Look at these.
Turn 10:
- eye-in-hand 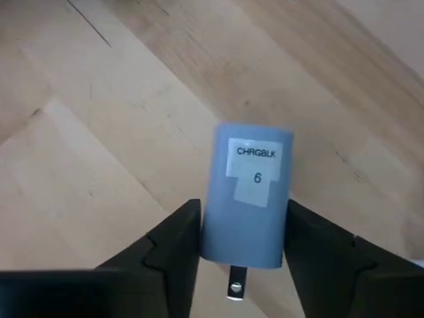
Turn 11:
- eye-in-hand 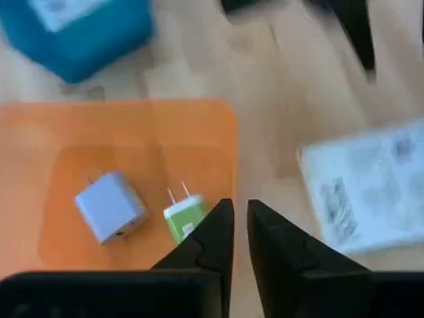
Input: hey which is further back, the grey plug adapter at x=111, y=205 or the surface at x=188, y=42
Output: surface at x=188, y=42
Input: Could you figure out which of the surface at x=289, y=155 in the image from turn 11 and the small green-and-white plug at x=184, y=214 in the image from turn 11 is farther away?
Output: surface at x=289, y=155 in the image from turn 11
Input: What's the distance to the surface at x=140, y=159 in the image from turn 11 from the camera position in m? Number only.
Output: 0.256
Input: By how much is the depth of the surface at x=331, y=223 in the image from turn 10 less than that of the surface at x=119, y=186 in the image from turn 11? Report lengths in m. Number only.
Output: 0.143
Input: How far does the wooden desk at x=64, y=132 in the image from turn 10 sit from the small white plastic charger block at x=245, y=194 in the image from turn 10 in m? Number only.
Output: 0.093
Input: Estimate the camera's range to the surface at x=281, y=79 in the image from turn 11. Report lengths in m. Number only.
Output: 0.260
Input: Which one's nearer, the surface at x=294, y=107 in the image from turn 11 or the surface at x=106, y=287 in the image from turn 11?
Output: surface at x=106, y=287 in the image from turn 11
